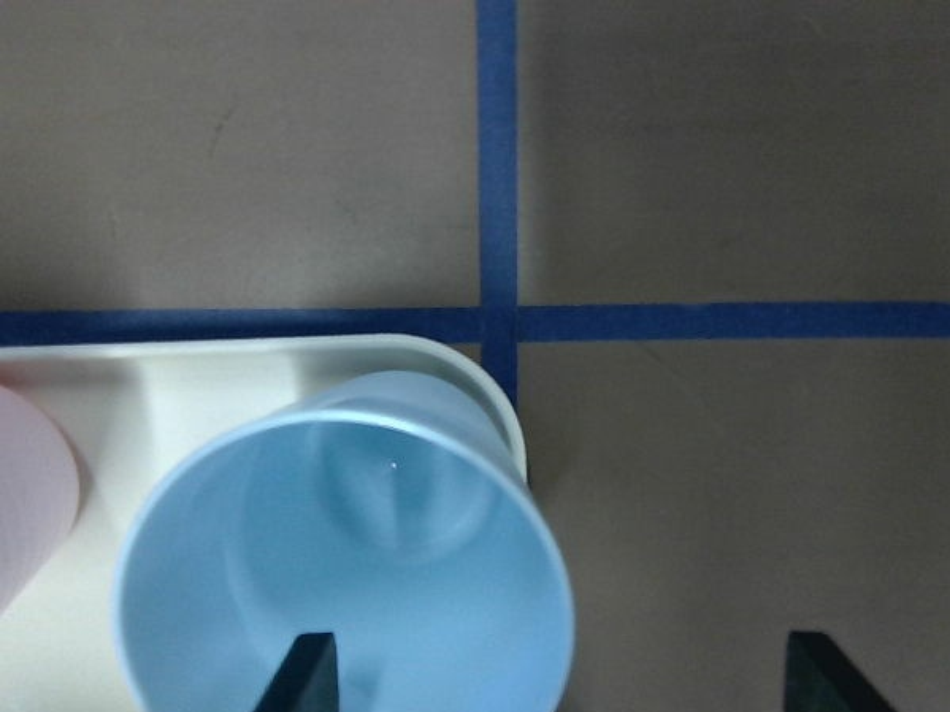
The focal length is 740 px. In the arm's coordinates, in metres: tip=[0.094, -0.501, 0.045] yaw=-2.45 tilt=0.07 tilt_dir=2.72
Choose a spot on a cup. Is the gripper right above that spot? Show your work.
Cup: at (368, 514)
Going straight down, the gripper lands at: (550, 550)
Offset right in the image ≈ -0.050 m
Offset up in the image ≈ 0.013 m
Image right, in the arm's axes = (cos(yaw), sin(yaw)) = (cos(-2.45), sin(-2.45)) = (-0.770, -0.638)
Image up, in the arm's axes = (-sin(yaw), cos(yaw)) = (0.638, -0.770)
Move = offset right × image right + offset up × image up = -0.050 × (-0.770, -0.638) + 0.013 × (0.638, -0.770) = (0.047, 0.022) m
New position = tip + move = (0.094, -0.501) + (0.047, 0.022) = (0.141, -0.479) m
Length of the move = √(0.047² + 0.022²) = 0.052 m
Lined up (within 0.02 m)? 0.052 ≥ 0.02, so no
